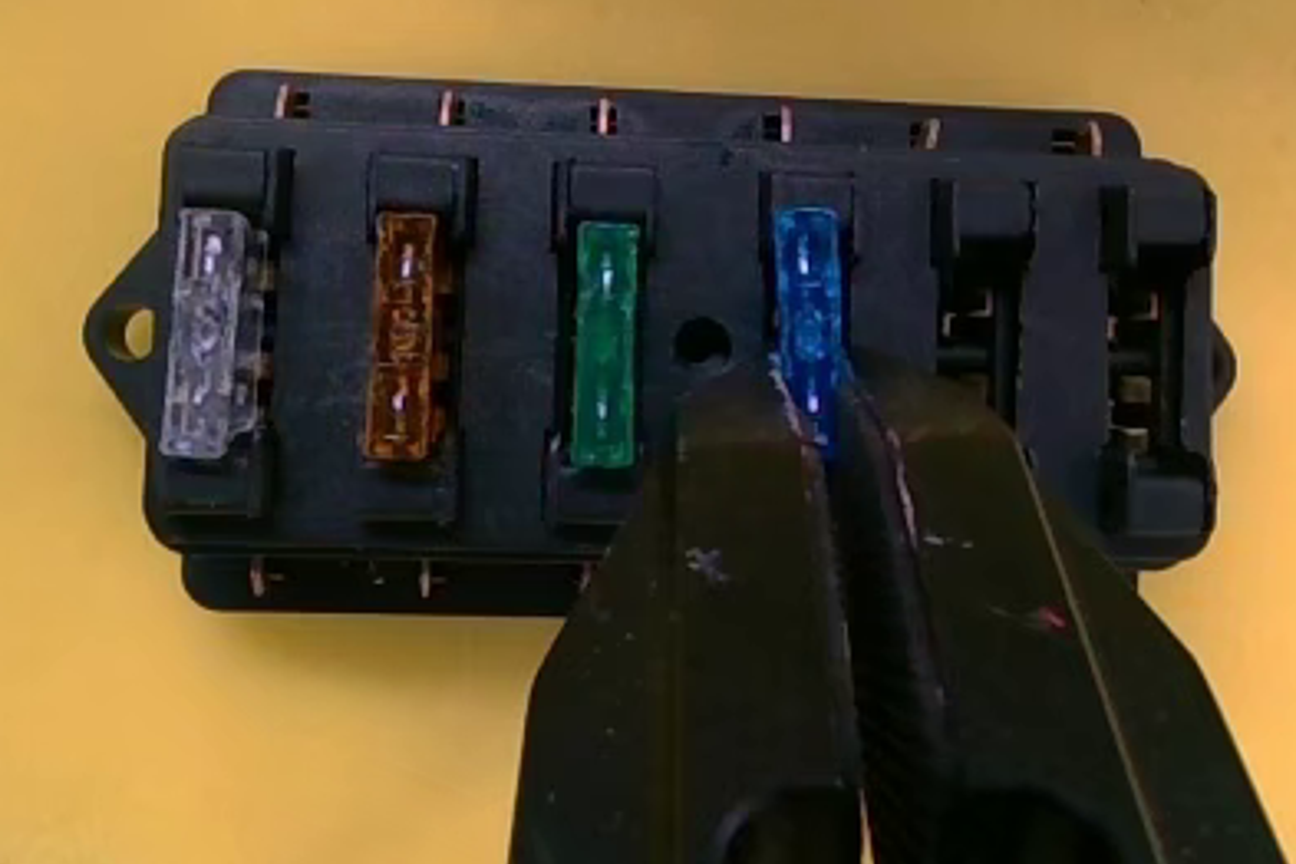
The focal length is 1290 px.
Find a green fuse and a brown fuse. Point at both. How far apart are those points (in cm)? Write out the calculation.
Green fuse: pixel (605, 344), depth ≈ 10.8 cm
Brown fuse: pixel (407, 338), depth ≈ 10.8 cm
Difference in the image plane ≈ 1.7 cm
Depth difference = 10.8 − 10.8 = 0.0 cm
Total distance = √(difference in the image plane² + depth difference²) = √(1.7² + 0.0²) = 1.7 cm
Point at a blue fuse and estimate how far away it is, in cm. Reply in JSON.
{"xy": [802, 314], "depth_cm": 10.7}
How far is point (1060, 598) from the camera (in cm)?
6.7
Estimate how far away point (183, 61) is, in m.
0.13
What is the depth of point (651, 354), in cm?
11.1
